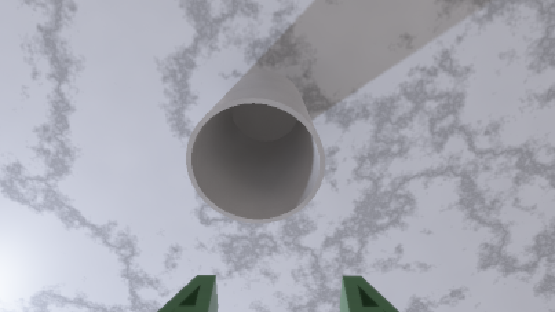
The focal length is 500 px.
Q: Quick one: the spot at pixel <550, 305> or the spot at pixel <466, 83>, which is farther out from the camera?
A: spot at pixel <550, 305>
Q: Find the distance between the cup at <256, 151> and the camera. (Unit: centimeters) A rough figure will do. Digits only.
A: 35
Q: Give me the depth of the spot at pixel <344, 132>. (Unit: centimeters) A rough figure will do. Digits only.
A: 36
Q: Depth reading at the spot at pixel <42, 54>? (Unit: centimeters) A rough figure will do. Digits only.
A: 35
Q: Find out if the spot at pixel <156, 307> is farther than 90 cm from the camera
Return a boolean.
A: False
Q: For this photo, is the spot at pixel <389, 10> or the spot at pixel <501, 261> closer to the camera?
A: spot at pixel <389, 10>
